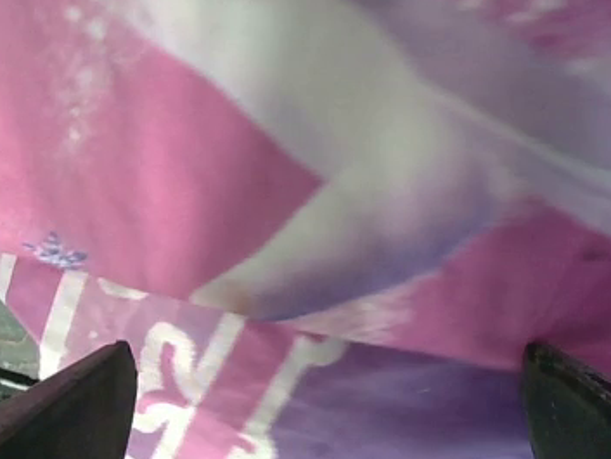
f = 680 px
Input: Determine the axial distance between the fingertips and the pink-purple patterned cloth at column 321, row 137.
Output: 1.6cm.
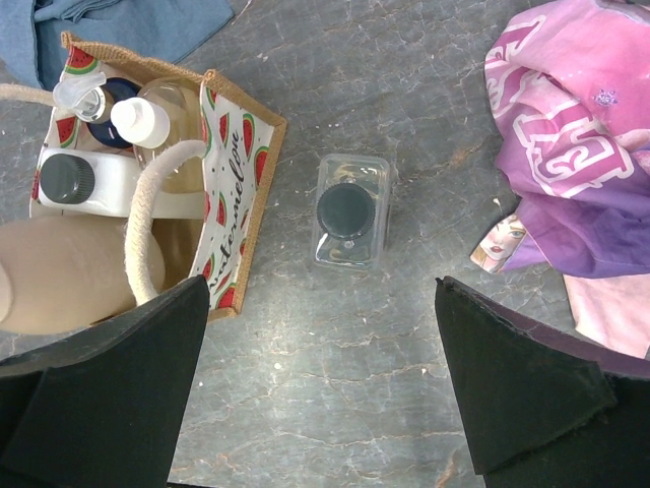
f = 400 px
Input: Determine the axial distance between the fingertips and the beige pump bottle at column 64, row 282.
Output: 7.0cm.
